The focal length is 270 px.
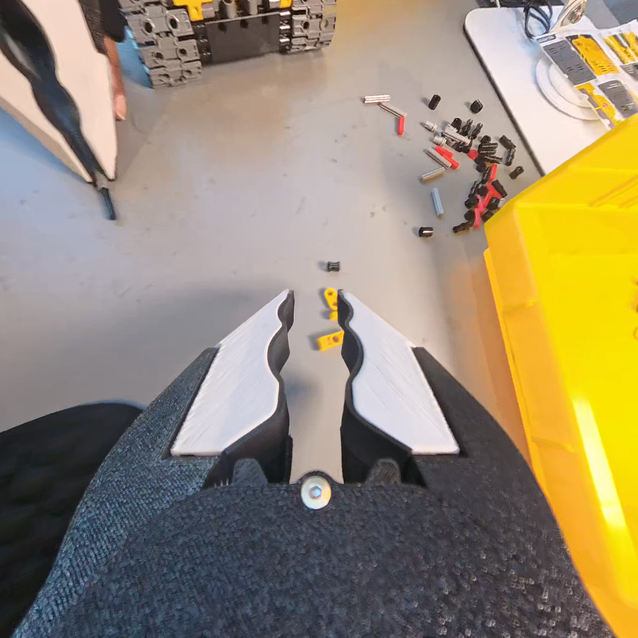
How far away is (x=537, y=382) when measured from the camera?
149 mm

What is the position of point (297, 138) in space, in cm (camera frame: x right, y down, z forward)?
(-1.7, -14.5, 21.5)

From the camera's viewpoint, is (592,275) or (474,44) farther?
(474,44)

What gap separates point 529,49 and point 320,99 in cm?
23.7

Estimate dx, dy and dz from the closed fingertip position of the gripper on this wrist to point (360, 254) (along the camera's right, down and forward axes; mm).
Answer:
(31, -33, 45)

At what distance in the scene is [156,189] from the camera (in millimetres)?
187

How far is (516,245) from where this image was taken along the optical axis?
16.0cm

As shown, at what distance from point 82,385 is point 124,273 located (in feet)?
0.229

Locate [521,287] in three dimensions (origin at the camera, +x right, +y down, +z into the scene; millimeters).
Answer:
(119, -18, 158)

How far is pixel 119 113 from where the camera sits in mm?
191

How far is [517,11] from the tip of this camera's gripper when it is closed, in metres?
0.404

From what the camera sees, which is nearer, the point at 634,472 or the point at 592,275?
the point at 634,472

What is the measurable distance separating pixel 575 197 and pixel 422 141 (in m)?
0.127

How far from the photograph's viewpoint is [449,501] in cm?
5.4

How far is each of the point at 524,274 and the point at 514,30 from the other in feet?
1.027

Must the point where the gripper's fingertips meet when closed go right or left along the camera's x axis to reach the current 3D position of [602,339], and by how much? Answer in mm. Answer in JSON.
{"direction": "right", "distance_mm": 213}

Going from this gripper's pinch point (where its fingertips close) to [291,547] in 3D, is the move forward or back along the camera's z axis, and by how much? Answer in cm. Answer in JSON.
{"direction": "back", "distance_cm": 10.8}

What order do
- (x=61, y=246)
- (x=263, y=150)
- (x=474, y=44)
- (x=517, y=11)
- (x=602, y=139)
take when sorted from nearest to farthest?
(x=602, y=139)
(x=61, y=246)
(x=263, y=150)
(x=474, y=44)
(x=517, y=11)

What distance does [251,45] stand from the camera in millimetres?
206

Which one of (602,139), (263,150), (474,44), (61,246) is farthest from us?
(474,44)

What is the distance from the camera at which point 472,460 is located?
0.061 metres

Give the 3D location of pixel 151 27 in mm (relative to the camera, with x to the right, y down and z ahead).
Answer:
(-109, -189, 174)

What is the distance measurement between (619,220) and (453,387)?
0.212 metres

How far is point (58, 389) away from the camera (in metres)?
0.150

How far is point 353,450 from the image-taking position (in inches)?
3.07

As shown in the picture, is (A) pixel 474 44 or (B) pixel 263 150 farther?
(A) pixel 474 44

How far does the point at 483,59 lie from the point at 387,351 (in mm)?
344
